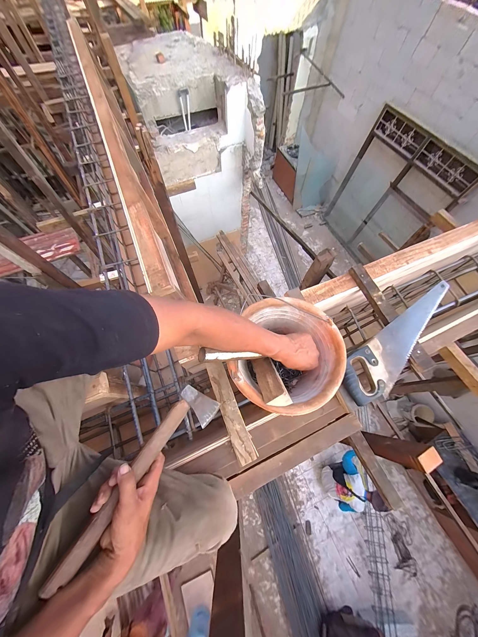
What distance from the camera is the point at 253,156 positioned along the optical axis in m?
2.354

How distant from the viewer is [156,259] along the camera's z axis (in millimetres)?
656

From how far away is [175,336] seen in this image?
0.944 feet

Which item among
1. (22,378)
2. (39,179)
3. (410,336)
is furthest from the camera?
(39,179)

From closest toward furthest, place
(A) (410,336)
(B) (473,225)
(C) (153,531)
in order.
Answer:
(C) (153,531) < (A) (410,336) < (B) (473,225)

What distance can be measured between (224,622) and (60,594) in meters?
0.308

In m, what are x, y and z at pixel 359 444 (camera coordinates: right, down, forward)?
(0.493, 0.515, 0.860)

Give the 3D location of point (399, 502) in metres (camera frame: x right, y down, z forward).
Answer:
(0.581, 0.667, 0.761)

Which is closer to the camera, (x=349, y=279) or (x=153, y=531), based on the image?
(x=153, y=531)

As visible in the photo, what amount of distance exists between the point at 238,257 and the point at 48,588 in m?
2.811

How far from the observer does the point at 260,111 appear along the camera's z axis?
2.056 metres

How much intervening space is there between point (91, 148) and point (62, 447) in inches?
66.54

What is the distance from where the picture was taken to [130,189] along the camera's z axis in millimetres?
782

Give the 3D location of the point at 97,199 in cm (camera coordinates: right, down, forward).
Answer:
(-82.6, -69.3, 122.5)

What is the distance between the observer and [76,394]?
0.458 m

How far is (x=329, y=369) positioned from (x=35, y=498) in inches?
19.82

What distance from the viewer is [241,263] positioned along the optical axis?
286.6cm

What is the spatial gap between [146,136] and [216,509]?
1.512m

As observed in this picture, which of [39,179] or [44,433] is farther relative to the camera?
[39,179]

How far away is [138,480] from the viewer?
0.372 m

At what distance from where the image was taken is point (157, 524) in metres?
0.369

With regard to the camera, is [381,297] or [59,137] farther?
[59,137]

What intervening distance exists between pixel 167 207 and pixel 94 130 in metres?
1.325
